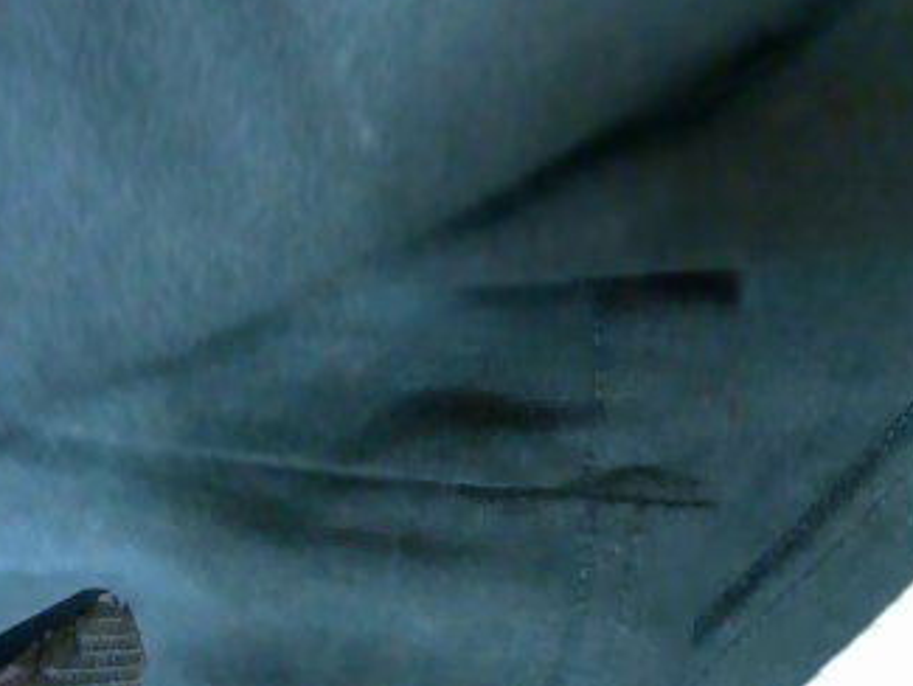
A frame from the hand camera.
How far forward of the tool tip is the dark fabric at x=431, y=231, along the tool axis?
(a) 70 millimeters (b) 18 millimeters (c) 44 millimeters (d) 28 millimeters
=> c
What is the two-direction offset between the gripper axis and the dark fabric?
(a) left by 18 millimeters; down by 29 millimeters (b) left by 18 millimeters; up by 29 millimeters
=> b
